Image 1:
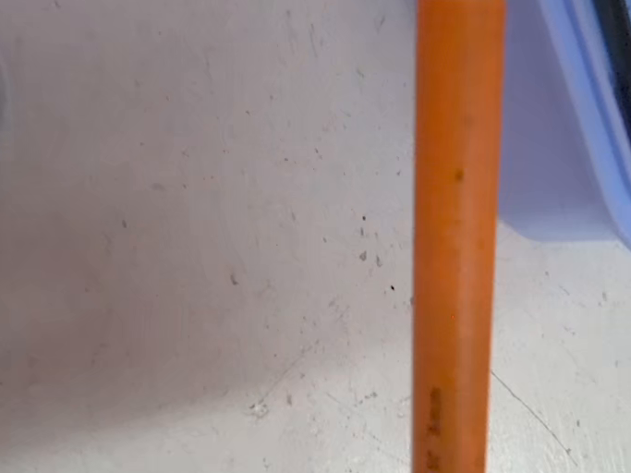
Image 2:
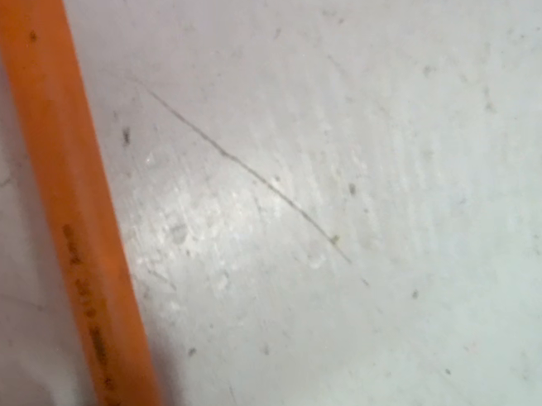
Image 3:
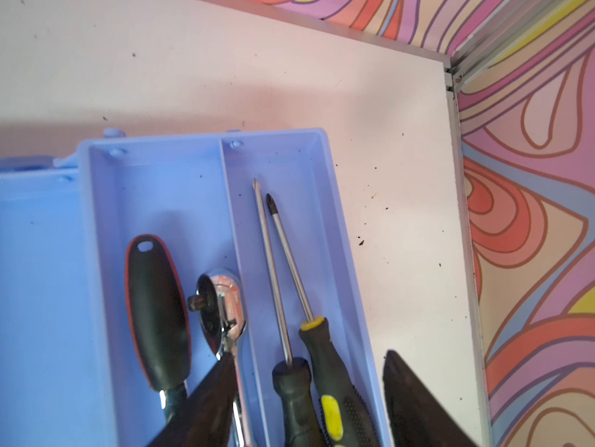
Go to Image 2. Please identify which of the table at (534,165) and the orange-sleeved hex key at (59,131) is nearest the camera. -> the orange-sleeved hex key
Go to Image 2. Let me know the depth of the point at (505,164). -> approximately 12.6 centimetres
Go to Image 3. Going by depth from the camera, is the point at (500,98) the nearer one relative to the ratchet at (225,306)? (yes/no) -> no
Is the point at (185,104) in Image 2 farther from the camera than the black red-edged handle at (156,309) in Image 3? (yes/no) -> no
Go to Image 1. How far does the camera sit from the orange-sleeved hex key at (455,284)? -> approximately 7.0 centimetres
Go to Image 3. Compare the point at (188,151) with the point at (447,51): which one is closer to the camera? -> the point at (188,151)
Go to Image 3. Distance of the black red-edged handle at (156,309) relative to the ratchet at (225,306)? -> approximately 3.0 centimetres
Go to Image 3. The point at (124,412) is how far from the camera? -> approximately 10.7 centimetres
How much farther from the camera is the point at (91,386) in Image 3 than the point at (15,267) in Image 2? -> 6.2 centimetres
